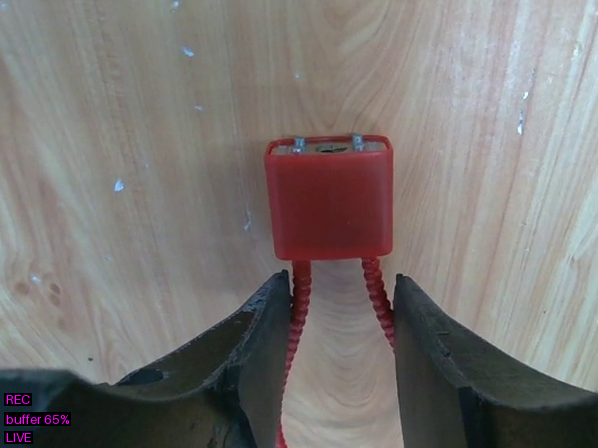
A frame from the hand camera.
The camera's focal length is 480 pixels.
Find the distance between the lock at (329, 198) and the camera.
The lock at (329, 198) lies at roughly 13.1 cm from the camera.

